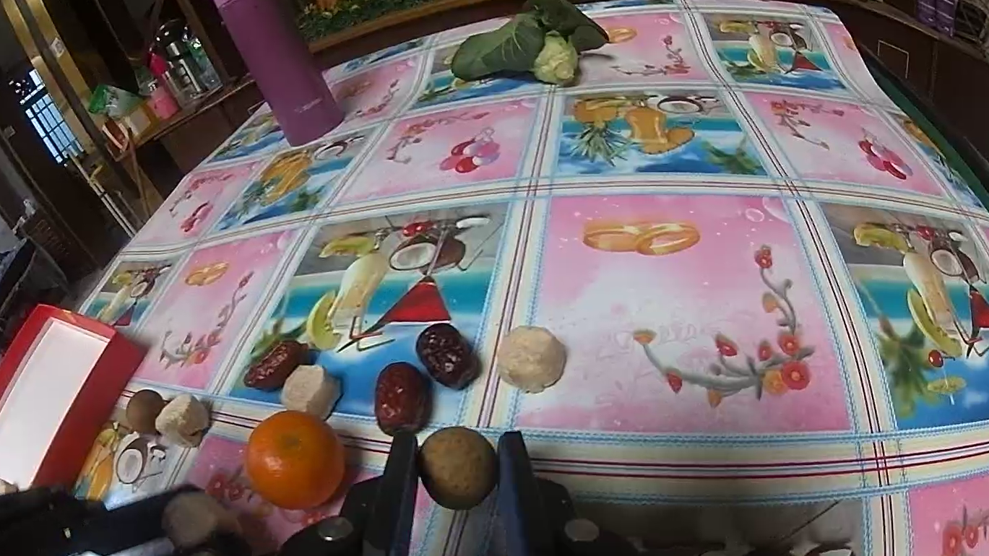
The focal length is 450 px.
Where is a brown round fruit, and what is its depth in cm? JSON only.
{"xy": [457, 461], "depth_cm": 11.1}
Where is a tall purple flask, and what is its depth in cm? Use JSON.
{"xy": [256, 40], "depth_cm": 31.1}
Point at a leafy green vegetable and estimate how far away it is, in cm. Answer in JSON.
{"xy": [509, 47], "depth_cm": 31.8}
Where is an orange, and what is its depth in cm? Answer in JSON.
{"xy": [292, 458], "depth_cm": 13.1}
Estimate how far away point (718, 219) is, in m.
0.174
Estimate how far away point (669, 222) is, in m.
0.183
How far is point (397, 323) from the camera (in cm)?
19.4
